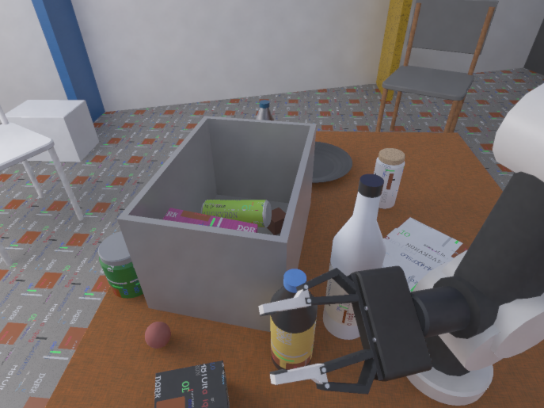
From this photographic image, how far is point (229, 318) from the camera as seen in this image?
0.62 meters

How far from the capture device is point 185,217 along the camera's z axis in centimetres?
60.8

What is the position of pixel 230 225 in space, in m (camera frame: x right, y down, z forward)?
(-0.072, 0.037, 0.600)

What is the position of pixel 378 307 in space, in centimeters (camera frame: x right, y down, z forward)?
(12.0, 11.8, 41.1)

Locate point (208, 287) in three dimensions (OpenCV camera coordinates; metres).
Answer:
(-0.106, 0.139, 0.583)

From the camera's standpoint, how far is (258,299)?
572 mm

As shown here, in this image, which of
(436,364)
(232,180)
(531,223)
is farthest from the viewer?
(232,180)

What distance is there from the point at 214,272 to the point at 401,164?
506mm

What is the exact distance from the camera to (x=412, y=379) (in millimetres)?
548

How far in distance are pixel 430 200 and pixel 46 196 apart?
6.715 ft

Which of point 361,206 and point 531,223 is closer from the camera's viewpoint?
point 531,223

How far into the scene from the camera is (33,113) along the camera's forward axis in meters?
2.17

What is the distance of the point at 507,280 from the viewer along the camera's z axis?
1.355 ft

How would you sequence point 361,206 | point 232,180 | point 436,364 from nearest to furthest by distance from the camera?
point 361,206 → point 436,364 → point 232,180

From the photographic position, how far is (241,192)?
0.92 metres

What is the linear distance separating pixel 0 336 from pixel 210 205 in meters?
1.20

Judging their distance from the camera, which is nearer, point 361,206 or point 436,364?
point 361,206

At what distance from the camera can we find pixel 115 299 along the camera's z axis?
0.68 m

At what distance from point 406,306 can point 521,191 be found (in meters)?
0.17

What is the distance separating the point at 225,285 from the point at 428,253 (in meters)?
0.43

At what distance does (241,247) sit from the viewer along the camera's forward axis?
0.51 metres

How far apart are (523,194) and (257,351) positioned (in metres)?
0.44
